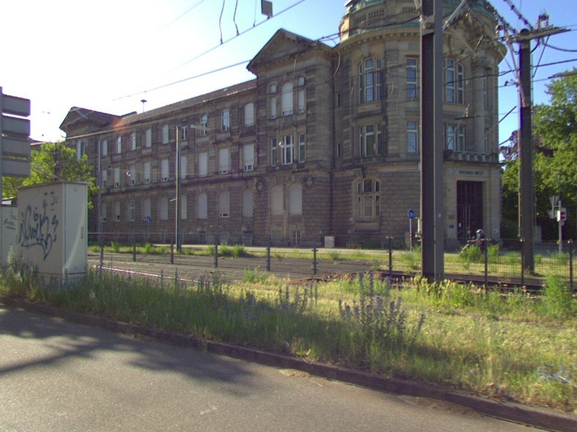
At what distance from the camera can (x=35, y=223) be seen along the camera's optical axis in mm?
9207

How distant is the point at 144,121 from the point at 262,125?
2058cm

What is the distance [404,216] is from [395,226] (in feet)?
3.36

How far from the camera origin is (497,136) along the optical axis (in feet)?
145

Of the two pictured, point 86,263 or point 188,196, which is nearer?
point 86,263

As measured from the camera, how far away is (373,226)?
132 ft

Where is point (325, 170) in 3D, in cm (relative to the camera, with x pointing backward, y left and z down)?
(-4237, -314, -387)

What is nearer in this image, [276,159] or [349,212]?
[349,212]

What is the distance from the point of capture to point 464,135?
42.4 m

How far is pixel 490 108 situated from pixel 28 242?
140ft

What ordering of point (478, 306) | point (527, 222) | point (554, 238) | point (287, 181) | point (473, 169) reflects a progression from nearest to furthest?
point (478, 306) → point (527, 222) → point (473, 169) → point (287, 181) → point (554, 238)

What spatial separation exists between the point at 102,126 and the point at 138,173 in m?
13.8

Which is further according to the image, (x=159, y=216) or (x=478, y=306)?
(x=159, y=216)

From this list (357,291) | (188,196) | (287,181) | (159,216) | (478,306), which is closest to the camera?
(478,306)

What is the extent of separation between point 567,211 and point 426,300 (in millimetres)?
72323

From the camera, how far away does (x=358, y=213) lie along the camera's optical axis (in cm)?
4131

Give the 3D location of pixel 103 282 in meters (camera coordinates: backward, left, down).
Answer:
(-8.04, 3.15, 1.12)

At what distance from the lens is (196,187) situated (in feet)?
175

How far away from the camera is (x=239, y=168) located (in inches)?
1951

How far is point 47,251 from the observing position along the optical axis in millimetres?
8856

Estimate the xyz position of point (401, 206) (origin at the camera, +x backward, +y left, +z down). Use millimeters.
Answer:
(-39134, -8897, -773)

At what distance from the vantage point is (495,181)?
40.5 m

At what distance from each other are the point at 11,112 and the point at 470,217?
35143mm
